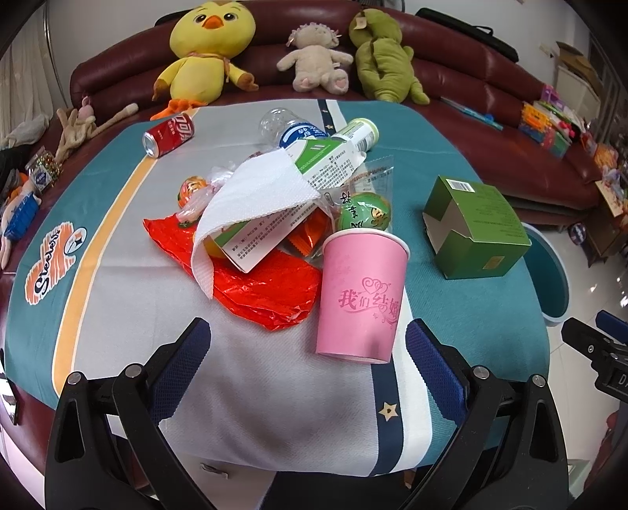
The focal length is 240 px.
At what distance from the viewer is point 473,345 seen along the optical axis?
0.178 metres

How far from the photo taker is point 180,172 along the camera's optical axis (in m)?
0.327

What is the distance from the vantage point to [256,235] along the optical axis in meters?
0.181

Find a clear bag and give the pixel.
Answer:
(365, 212)

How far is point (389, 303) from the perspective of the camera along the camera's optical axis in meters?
0.150

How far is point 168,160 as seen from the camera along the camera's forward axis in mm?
355

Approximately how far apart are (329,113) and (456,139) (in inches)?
17.36

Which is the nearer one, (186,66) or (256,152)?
(256,152)

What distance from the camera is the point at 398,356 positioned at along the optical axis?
0.178m

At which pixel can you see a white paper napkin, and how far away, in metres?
(251,196), 0.165 metres

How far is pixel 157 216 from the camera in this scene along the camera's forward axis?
0.270 meters

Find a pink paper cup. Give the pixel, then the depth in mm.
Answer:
(361, 296), 148 mm

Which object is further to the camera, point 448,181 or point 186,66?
point 186,66

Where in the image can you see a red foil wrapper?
(255, 283)

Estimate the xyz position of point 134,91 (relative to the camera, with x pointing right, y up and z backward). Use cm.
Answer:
(-81.7, 77.3, -71.7)

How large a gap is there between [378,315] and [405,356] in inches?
2.70

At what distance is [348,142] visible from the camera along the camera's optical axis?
20.8 centimetres

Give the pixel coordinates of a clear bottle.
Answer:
(291,128)

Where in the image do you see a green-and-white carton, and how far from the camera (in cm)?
(332, 166), 20.0 cm

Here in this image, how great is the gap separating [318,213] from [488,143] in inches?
31.98

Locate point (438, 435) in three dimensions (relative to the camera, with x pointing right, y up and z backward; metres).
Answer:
(0.108, -0.148, -0.134)

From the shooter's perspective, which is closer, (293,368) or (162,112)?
(293,368)

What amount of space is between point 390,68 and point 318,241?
820mm
